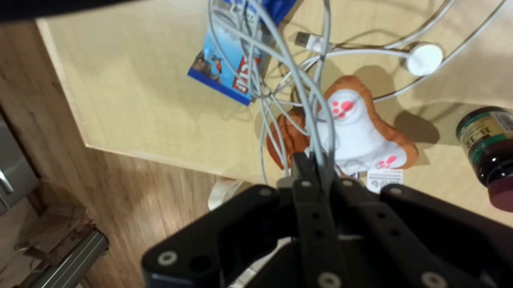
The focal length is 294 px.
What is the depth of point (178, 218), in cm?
200.6
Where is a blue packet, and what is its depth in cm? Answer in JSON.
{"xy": [231, 59], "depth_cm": 28.7}
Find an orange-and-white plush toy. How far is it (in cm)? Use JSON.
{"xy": [356, 128], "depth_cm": 25.3}
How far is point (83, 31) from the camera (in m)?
0.340
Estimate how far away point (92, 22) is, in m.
0.331
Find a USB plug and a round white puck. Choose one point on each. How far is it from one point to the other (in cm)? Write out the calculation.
USB plug: at (315, 42), depth ≈ 27.5 cm
Round white puck: at (424, 59), depth ≈ 25.7 cm
Offset in the image plane ≈ 9.4 cm
Depth offset = 27.5 - 25.7 = 1.8 cm
Total distance = √(offset in the image plane² + depth offset²) = √(9.4² + 1.8²) = 9.6 cm
